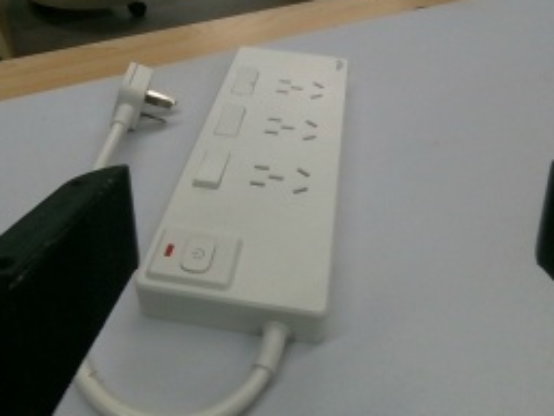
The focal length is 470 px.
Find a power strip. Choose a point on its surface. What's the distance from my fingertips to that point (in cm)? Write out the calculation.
Where the fingertips would meet: pixel (327, 188), depth ≈ 11.4 cm
Power strip: pixel (233, 274), depth ≈ 21.0 cm
Forward = object depth − fingertip depth = 21.0 − 11.4 = 9.6 cm
Right of the fingertips ≈ -3.4 cm
Down from the fingertips ≈ 4.5 cm
Distance = √(forward² + right² + down²) = √(9.6² + (-3.4)² + 4.5²) = 11.1 cm
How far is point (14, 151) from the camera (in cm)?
29.5
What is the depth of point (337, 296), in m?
0.233
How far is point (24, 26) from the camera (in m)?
1.638
